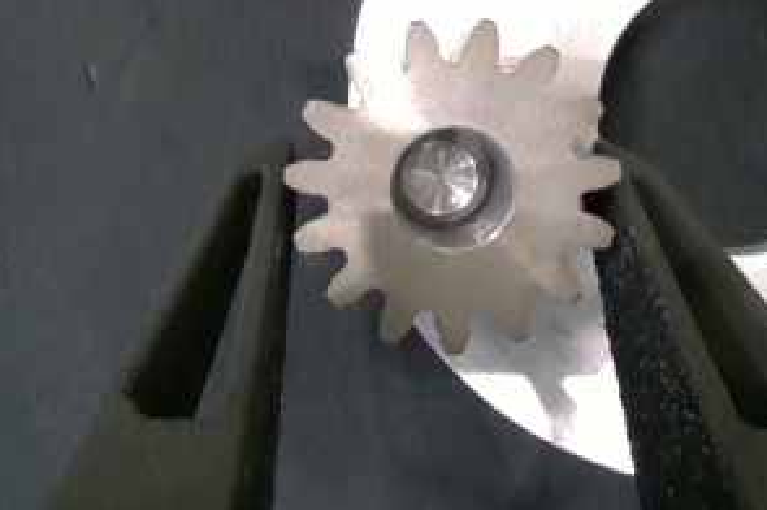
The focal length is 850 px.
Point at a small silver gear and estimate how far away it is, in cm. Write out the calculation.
Pixel: (453, 180)
Edges: (358, 56), (529, 289)
Size in pixels = sqrt((529 - 358)^2 + (289 - 56)^2) = 289 px
Physical size ≈ 3.6 cm
Distance from the camera = focal length * physical size / size in pixels = 850 * 3.6 / 289 = 10.6 cm
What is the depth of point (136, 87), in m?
0.160
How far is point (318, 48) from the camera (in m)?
0.158
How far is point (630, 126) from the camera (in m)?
0.157
